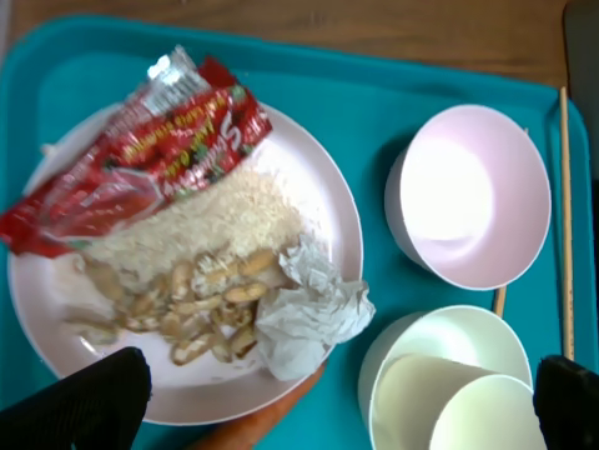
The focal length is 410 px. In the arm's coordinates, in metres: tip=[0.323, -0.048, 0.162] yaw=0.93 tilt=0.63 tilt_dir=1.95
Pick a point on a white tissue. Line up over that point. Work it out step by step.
White tissue: at (312, 316)
Where the gripper would land: (250, 300)
Error right in the image ≈ 0.030 m
Error up in the image ≈ -0.006 m
Image right, in the arm's axes = (cos(yaw), sin(yaw)) = (cos(0.93), sin(0.93)) = (0.598, 0.802)
Image up, in the arm's axes = (-sin(yaw), cos(yaw)) = (-0.802, 0.598)
Move = error right × image right + error up × image up = 0.030 × (0.598, 0.802) + (-0.006) × (-0.802, 0.598) = (0.023, 0.020) m
Target = tip + move = (0.323, -0.048) + (0.023, 0.020) = (0.346, -0.028) m
Length of the move = √(0.023² + 0.020²) = 0.030 m
Lined up before the move (within 0.02 m)? 0.030 ≥ 0.02, so no
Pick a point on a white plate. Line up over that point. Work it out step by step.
White plate: at (207, 391)
Where the gripper would land: (250, 300)
Error right in the image ≈ -0.022 m
Error up in the image ≈ -0.053 m
Image right, in the arm's axes = (cos(yaw), sin(yaw)) = (cos(0.93), sin(0.93)) = (0.598, 0.802)
Image up, in the arm's axes = (-sin(yaw), cos(yaw)) = (-0.802, 0.598)
Move = error right × image right + error up × image up = -0.022 × (0.598, 0.802) + (-0.053) × (-0.802, 0.598) = (0.029, -0.049) m
Target = tip + move = (0.323, -0.048) + (0.029, -0.049) = (0.352, -0.097) m
Length of the move = √(0.029² + (-0.049)²) = 0.057 m
Lined up before the move (within 0.02 m)? 0.057 ≥ 0.02, so no
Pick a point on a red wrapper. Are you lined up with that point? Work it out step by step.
Red wrapper: at (151, 161)
Where the gripper would land: (250, 300)
Error right in the image ≈ -0.054 m
Error up in the image ≈ 0.074 m
Image right, in the arm's axes = (cos(yaw), sin(yaw)) = (cos(0.93), sin(0.93)) = (0.598, 0.802)
Image up, in the arm's axes = (-sin(yaw), cos(yaw)) = (-0.802, 0.598)
Move = error right × image right + error up × image up = -0.054 × (0.598, 0.802) + 0.074 × (-0.802, 0.598) = (-0.092, 0.001) m
Target = tip + move = (0.323, -0.048) + (-0.092, 0.001) = (0.231, -0.047) m
Length of the move = √((-0.092)² + 0.001²) = 0.092 m
Lined up (within 0.02 m)? 0.092 ≥ 0.02, so no
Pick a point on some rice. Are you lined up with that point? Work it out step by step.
Rice: at (237, 216)
Where the gripper would land: (250, 300)
Error right in the image ≈ -0.007 m
Error up in the image ≈ 0.050 m
Image right, in the arm's axes = (cos(yaw), sin(yaw)) = (cos(0.93), sin(0.93)) = (0.598, 0.802)
Image up, in the arm's axes = (-sin(yaw), cos(yaw)) = (-0.802, 0.598)
Move = error right × image right + error up × image up = -0.007 × (0.598, 0.802) + 0.050 × (-0.802, 0.598) = (-0.044, 0.024) m
Target = tip + move = (0.323, -0.048) + (-0.044, 0.024) = (0.279, -0.024) m
Length of the move = √((-0.044)² + 0.024²) = 0.050 m
Lined up (within 0.02 m)? 0.050 ≥ 0.02, so no
